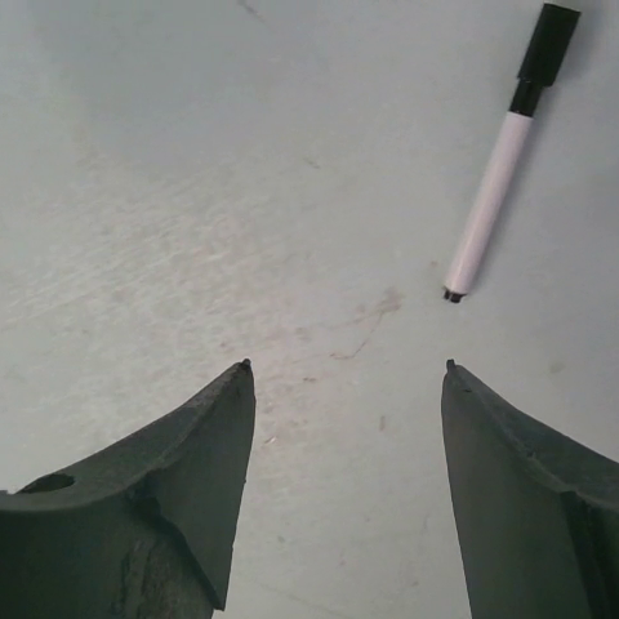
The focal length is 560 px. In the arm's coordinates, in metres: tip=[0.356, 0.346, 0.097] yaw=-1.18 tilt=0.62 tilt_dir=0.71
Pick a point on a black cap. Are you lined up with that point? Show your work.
Black cap: at (555, 29)
Spot straight below the gripper: (392, 292)
Offset right in the image ≈ 0.052 m
Offset up in the image ≈ 0.093 m
Image right, in the arm's axes = (cos(yaw), sin(yaw)) = (cos(-1.18), sin(-1.18)) = (0.381, -0.925)
Image up, in the arm's axes = (-sin(yaw), cos(yaw)) = (0.925, 0.381)
Move = offset right × image right + offset up × image up = 0.052 × (0.381, -0.925) + 0.093 × (0.925, 0.381) = (0.106, -0.013) m
New position = tip + move = (0.356, 0.346) + (0.106, -0.013) = (0.462, 0.333) m
Distance to move = √(0.106² + (-0.013)²) = 0.107 m
Lined up (within 0.02 m)? 0.107 ≥ 0.02, so no
